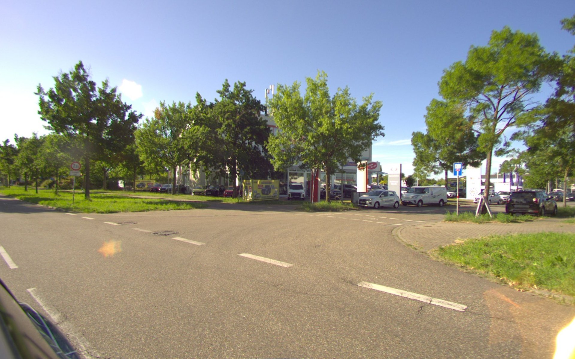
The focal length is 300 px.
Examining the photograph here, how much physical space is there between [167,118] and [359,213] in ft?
86.9

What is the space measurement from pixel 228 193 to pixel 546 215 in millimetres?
28796

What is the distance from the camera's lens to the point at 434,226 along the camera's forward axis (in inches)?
535

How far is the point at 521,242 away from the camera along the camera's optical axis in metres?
7.41

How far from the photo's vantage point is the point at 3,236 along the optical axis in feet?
27.9

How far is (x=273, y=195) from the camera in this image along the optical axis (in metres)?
26.7

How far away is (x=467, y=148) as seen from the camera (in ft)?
99.1

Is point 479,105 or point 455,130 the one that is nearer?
point 479,105

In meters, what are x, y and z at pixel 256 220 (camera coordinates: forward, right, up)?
(14.11, -1.26, -1.92)

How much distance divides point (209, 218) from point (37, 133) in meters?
40.2

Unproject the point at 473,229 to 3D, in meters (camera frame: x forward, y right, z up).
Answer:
(11.63, 7.39, -1.94)

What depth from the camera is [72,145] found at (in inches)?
919

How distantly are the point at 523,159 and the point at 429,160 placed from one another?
20109 millimetres

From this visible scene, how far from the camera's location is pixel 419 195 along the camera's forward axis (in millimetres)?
27228

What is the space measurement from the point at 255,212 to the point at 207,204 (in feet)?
23.6

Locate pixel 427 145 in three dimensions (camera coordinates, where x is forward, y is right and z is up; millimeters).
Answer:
(29215, 14137, 3110)

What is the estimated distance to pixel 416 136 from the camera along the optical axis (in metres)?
30.7

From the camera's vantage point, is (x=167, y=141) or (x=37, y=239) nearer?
(x=37, y=239)

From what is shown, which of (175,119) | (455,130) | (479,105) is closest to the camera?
(479,105)

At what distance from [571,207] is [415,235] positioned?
19.0 m

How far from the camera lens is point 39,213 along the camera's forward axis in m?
16.4

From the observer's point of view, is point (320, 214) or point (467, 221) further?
point (320, 214)

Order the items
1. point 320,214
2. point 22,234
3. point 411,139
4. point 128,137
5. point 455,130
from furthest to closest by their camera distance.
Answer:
point 411,139
point 128,137
point 320,214
point 455,130
point 22,234
